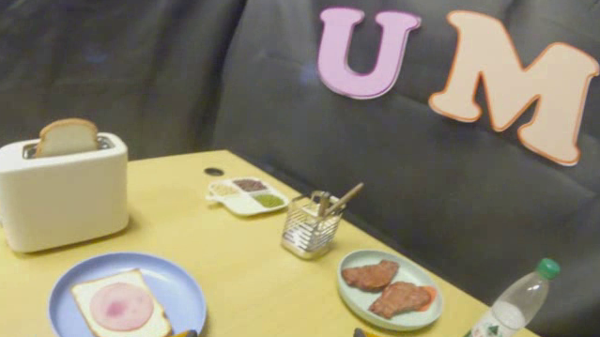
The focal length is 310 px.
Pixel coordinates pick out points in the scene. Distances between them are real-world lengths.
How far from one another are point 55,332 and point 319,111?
31.36 inches

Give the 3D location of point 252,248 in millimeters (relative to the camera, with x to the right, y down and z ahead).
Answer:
(-88, 166, 540)

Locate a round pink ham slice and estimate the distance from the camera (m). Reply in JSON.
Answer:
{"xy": [122, 306], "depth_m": 0.297}

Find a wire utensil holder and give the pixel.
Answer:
(310,226)

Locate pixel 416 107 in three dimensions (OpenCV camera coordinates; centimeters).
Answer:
(26.2, -16.7, 65.6)

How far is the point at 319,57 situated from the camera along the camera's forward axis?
80.3 cm

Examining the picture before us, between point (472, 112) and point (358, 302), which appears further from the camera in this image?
point (472, 112)

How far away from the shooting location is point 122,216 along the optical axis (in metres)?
0.451

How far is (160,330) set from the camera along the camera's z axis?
28.6 cm

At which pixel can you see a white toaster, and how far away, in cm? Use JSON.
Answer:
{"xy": [60, 192], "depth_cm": 34.4}

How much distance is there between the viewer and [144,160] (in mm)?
814

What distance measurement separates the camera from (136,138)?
938 millimetres

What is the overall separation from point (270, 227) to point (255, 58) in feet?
2.137

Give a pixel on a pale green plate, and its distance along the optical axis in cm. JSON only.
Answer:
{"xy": [355, 303], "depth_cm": 41.0}

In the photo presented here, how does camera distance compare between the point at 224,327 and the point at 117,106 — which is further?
the point at 117,106

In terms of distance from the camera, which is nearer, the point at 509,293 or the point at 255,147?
the point at 509,293

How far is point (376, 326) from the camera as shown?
403mm

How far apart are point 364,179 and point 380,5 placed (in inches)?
20.92

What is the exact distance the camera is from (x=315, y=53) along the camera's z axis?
80.7 cm

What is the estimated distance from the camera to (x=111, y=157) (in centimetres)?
39.9

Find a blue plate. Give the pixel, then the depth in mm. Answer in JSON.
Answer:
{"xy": [174, 289], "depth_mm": 370}

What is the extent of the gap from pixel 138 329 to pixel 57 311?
11.4 centimetres

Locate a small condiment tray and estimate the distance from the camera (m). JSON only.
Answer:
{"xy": [247, 196], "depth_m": 0.701}
